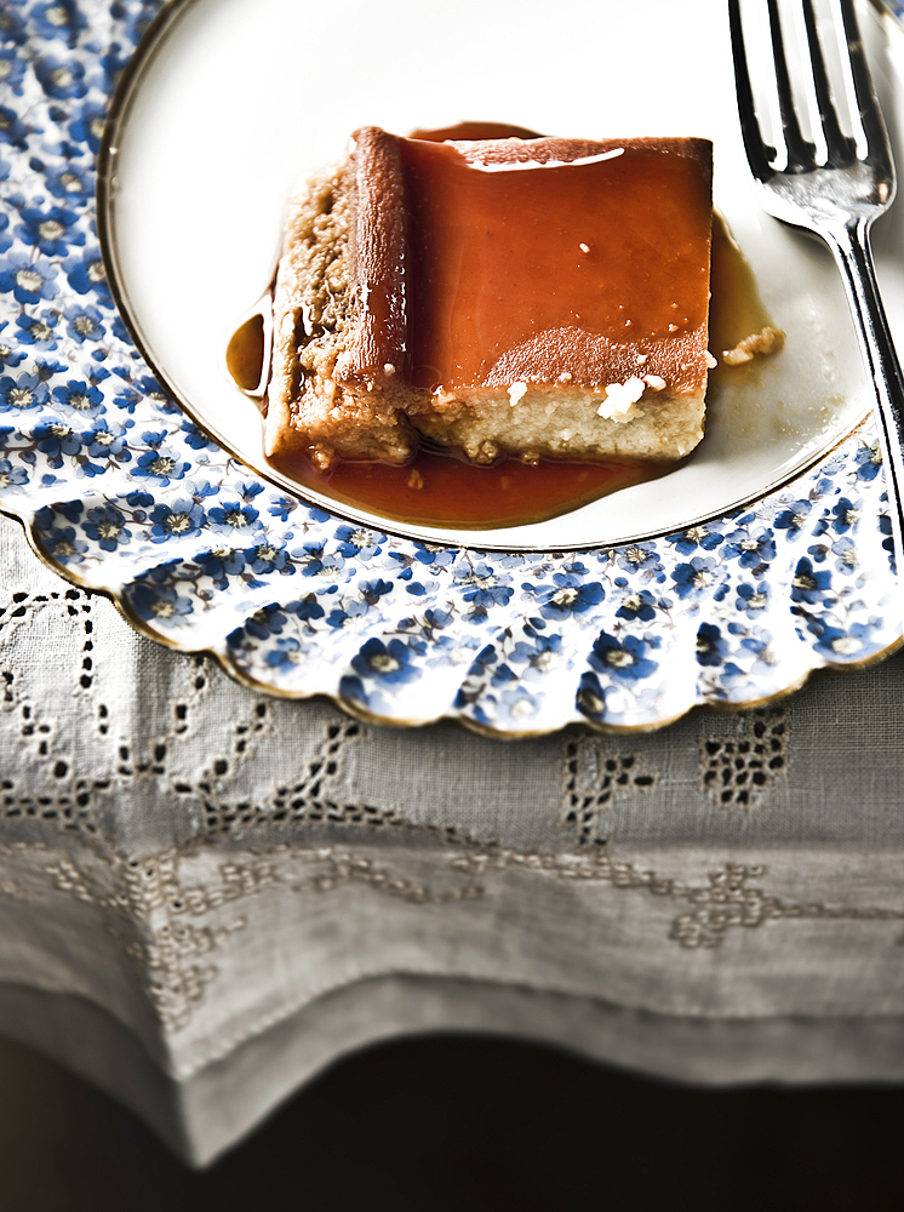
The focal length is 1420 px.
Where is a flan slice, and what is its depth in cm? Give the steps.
Pixel: (495, 299)
Edges: (276, 329), (705, 270)
Apparent size = sqrt((705 - 276)^2 + (329 - 270)^2) = 433 px
Physical size: about 6.7 cm
Distance from the camera = focal length * physical size / apparent size = 1420 * 6.7 / 433 = 22.0 cm
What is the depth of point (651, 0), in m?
0.246
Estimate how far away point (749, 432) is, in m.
0.222
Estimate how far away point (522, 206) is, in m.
0.222
